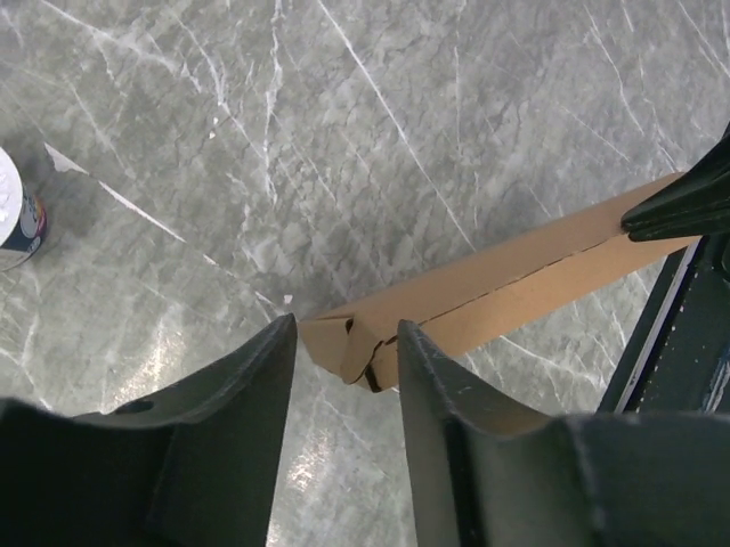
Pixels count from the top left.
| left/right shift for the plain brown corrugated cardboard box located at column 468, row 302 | right 47 mm |
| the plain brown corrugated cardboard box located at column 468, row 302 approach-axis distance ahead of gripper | 25 mm |
